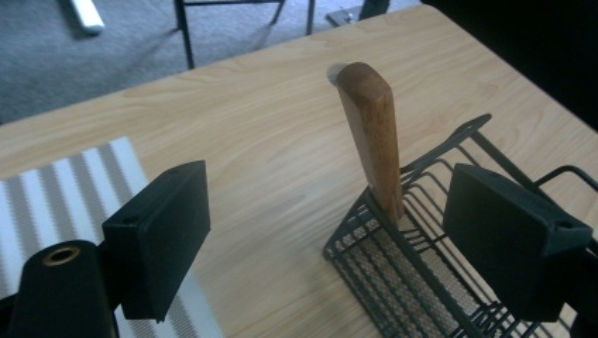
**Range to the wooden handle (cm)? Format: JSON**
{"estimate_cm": 8.8}

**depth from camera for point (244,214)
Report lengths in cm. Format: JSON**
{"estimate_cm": 26.1}

